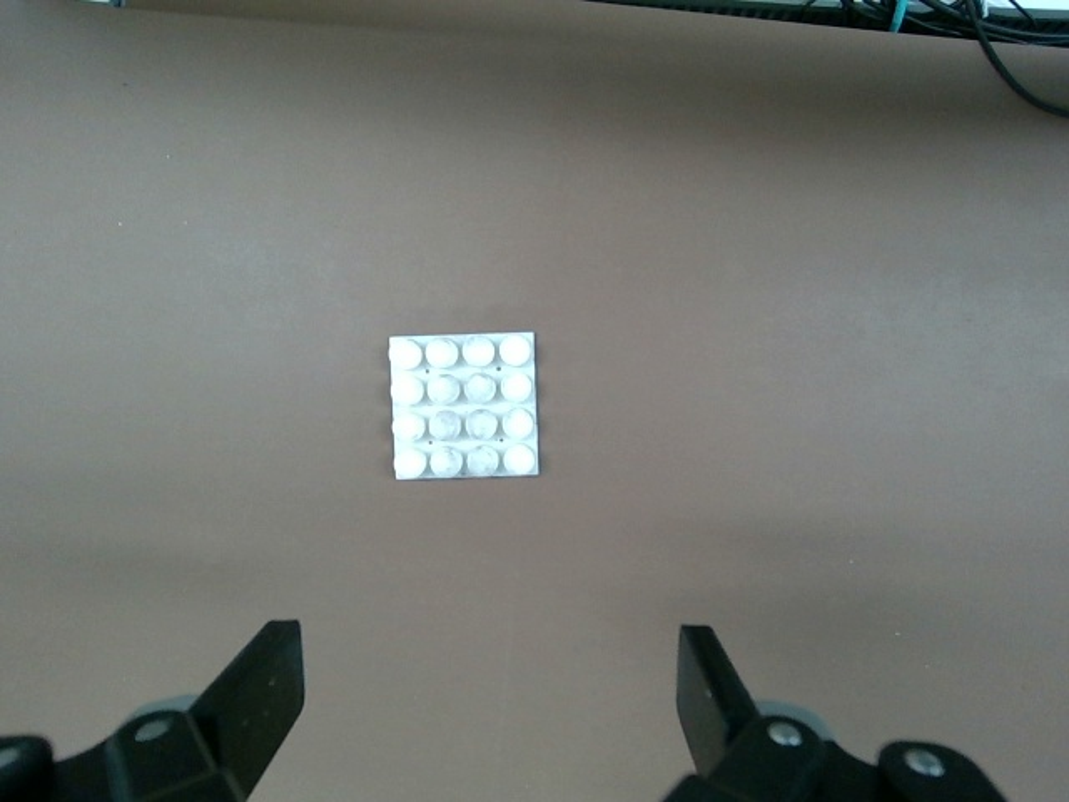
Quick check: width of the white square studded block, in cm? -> The width across the white square studded block works out to 12.9 cm.
